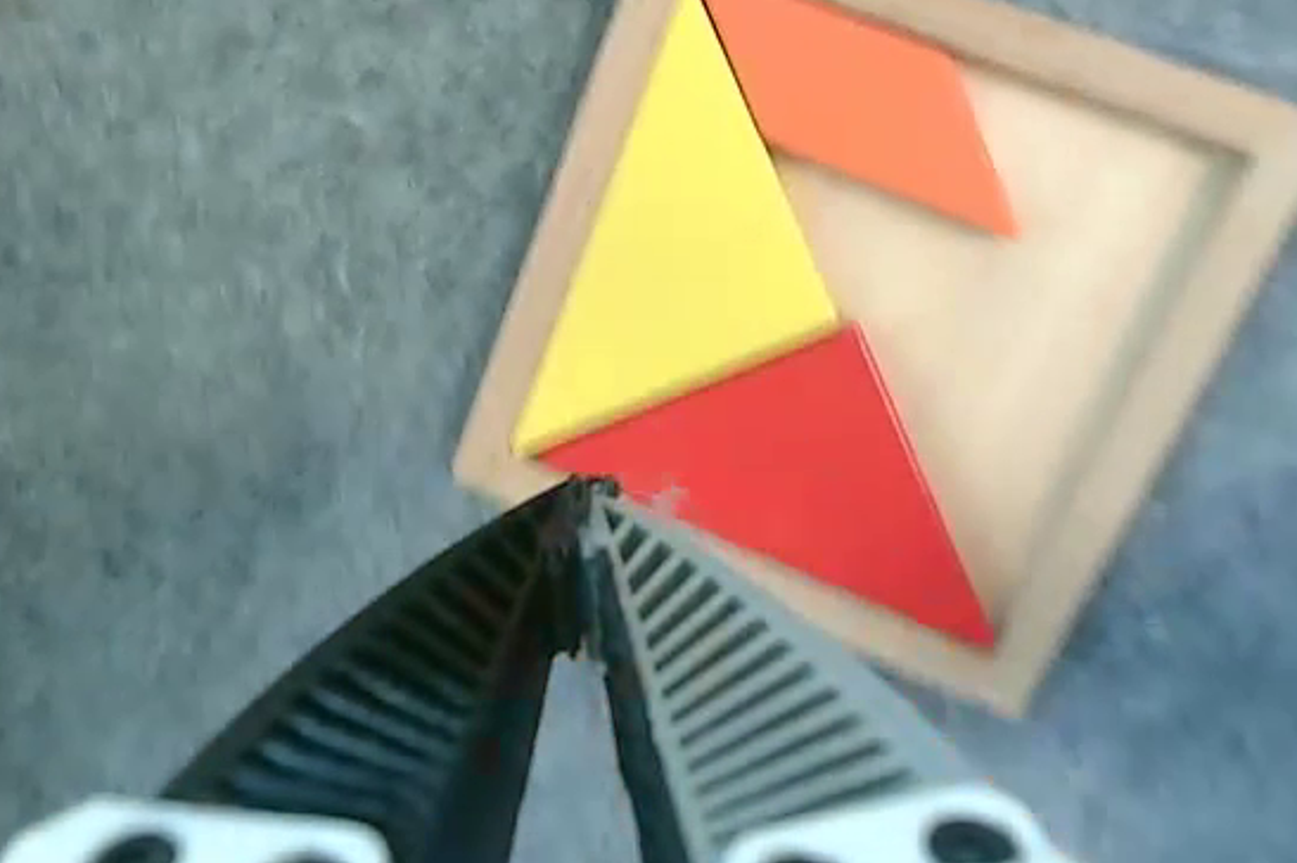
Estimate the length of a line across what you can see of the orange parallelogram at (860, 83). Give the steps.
Actual size ≈ 2.6 cm
Edges: (828, 166), (883, 25)
Size in pixels = √((883 - 828)² + (166 - 25)²) = 151 px
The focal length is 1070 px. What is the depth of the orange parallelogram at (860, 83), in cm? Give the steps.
Distance from the camera = focal length · actual size / size in pixels = 1070 · 2.6 / 151 = 18.4 cm
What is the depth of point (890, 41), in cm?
19.3
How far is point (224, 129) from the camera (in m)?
0.226
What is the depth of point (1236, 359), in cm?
19.5
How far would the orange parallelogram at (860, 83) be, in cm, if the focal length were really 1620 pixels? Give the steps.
Distance from the camera = focal length · actual size / size in pixels = 1620 · 2.6 / 151 = 27.9 cm
